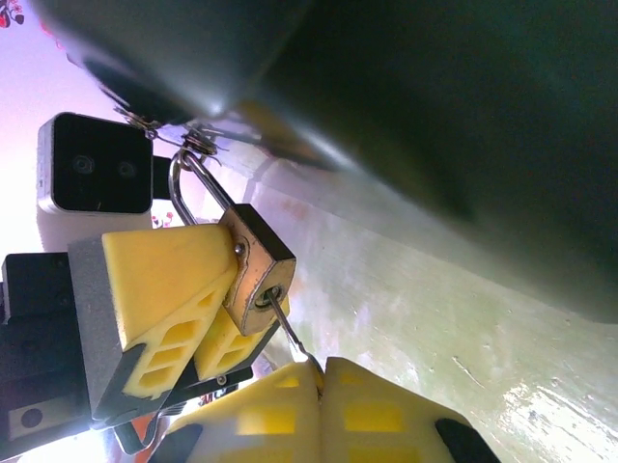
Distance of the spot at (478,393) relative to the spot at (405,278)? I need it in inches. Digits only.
2.3
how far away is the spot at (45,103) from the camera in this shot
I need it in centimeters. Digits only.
60.4
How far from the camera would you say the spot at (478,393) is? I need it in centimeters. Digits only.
13.6
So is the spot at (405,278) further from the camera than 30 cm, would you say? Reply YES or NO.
NO
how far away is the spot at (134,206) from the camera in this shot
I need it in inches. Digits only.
6.8
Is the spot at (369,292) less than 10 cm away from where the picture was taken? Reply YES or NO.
NO
